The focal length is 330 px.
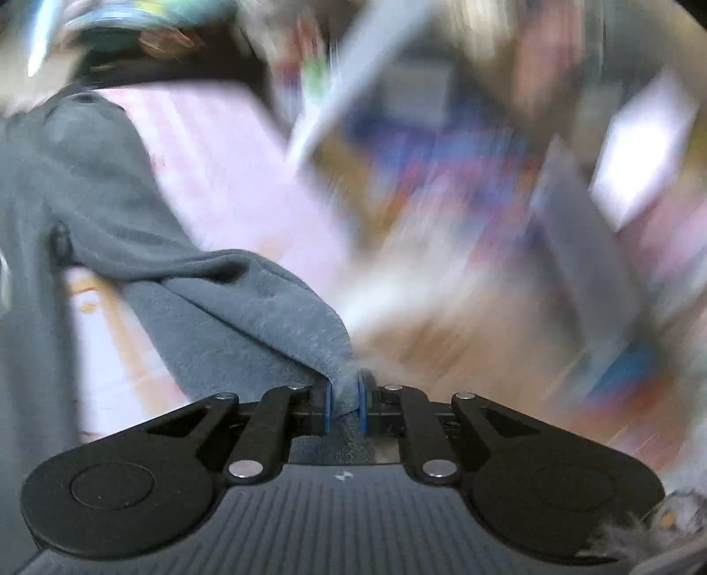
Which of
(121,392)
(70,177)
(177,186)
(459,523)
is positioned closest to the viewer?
(459,523)

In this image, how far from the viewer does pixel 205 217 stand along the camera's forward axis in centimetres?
34.8

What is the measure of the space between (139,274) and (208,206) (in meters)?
0.174

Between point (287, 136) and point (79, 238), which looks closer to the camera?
point (79, 238)

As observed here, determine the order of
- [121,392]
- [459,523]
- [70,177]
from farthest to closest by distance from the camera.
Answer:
[70,177] → [121,392] → [459,523]

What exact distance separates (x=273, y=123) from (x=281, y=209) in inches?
8.95

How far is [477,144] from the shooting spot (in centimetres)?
40.4

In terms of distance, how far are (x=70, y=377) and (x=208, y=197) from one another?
10.40 inches

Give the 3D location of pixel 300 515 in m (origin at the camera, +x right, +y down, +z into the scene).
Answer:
(-0.007, 0.035, 0.043)

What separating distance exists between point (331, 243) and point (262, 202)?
108 millimetres

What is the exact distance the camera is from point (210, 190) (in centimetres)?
37.1

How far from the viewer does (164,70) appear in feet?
1.361

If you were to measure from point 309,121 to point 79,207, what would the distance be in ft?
1.199

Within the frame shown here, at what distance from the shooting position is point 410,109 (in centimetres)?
44.5

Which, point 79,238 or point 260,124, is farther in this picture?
point 260,124

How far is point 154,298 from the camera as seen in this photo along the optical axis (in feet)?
0.662

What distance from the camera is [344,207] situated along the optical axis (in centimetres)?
49.5

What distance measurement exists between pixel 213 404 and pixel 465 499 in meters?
0.067

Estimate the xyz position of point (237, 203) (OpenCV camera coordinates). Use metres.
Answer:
(-0.130, -0.111, 0.385)

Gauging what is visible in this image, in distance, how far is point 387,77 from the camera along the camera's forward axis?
435 millimetres

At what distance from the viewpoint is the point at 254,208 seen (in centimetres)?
39.8

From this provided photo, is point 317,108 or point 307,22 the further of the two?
point 307,22

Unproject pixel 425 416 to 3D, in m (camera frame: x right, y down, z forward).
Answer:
(0.021, 0.031, 0.077)
